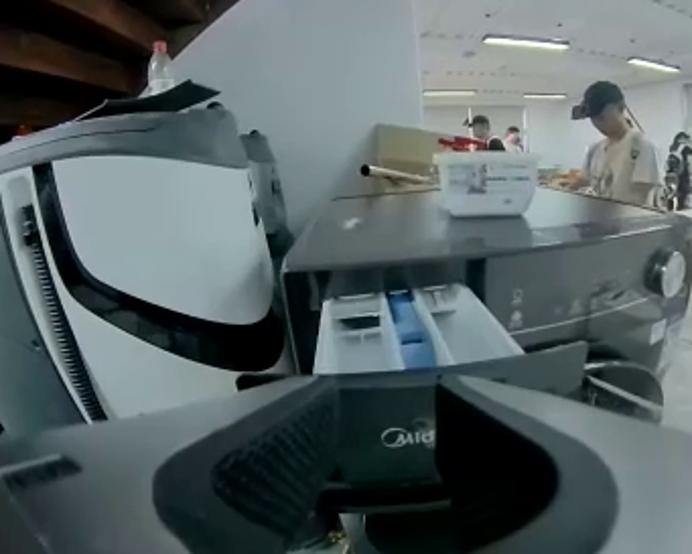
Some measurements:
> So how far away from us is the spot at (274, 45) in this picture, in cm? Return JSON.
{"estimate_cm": 134}
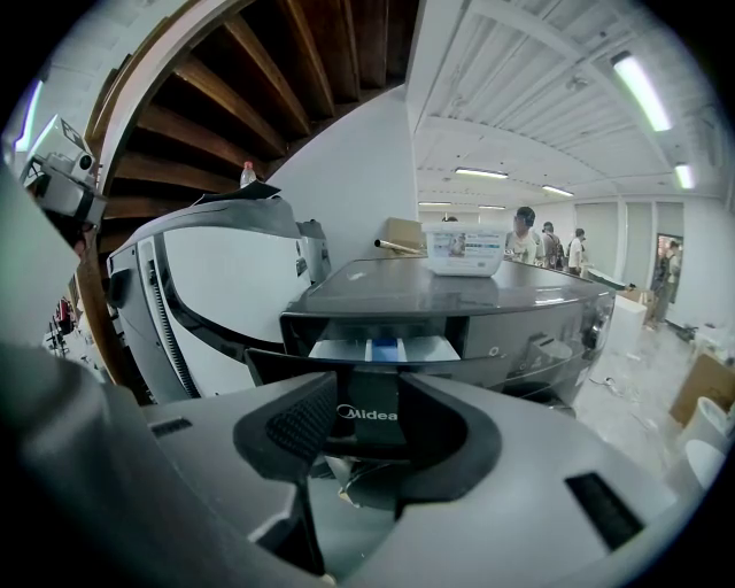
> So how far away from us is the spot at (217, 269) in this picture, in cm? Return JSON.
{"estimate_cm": 31}
